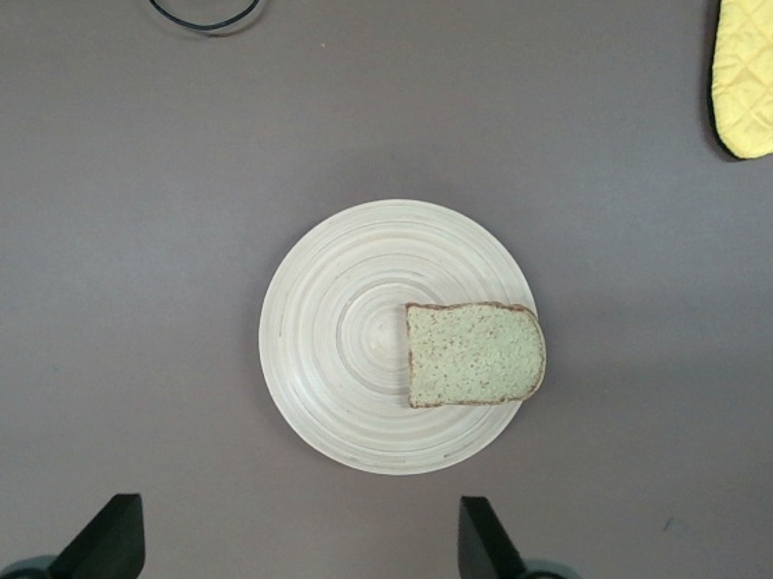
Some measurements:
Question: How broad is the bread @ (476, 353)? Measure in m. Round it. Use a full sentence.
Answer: The physical width of the bread @ (476, 353) comes out to 0.14 m.

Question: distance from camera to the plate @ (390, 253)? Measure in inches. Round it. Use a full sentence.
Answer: Measured from the camera, the plate @ (390, 253) is 23 in away.

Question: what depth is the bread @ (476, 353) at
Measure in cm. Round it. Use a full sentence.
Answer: In camera coordinates, the bread @ (476, 353) has a depth of 58 cm.

